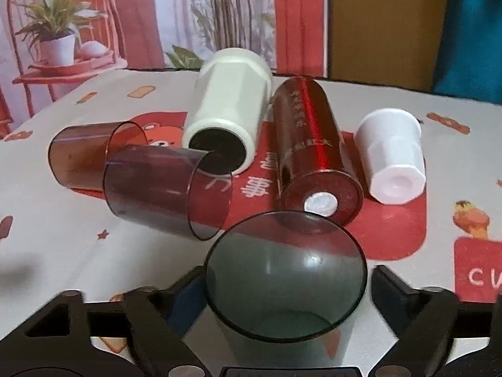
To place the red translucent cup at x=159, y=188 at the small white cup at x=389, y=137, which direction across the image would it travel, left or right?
right
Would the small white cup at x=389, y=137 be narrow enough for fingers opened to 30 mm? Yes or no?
no
